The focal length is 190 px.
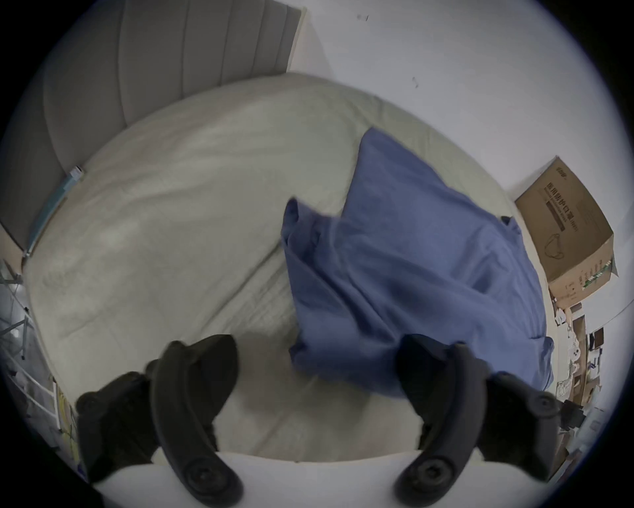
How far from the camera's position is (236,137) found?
209 millimetres

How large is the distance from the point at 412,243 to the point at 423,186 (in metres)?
0.138

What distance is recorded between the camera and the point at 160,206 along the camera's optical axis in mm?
133

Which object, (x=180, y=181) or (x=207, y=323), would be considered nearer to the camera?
(x=207, y=323)

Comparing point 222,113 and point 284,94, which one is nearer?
point 222,113

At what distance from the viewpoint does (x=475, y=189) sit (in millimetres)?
385

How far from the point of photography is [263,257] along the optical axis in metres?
0.137

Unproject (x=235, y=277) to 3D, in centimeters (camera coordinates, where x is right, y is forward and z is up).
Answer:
(-5.7, 12.3, -1.6)

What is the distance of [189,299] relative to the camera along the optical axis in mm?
106

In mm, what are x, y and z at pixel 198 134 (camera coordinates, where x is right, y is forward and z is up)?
(-171, 198, 173)

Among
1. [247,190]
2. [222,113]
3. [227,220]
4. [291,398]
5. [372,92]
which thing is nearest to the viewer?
[291,398]

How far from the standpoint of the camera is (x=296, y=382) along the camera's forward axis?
100mm

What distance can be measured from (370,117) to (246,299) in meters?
0.506

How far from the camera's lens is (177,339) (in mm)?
91

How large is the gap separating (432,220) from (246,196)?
0.762 feet

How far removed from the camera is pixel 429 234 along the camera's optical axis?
8.17 inches

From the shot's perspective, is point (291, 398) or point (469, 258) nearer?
point (291, 398)

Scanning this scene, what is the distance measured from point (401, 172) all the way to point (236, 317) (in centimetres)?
29.0

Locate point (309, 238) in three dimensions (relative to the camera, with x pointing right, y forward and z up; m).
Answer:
(-0.006, 0.151, 0.013)

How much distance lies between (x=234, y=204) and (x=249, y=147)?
0.338ft

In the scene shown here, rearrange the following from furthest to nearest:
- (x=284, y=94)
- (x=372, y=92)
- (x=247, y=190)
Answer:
1. (x=372, y=92)
2. (x=284, y=94)
3. (x=247, y=190)

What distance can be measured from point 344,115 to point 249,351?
44.8 centimetres

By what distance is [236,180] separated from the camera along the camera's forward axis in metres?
0.169
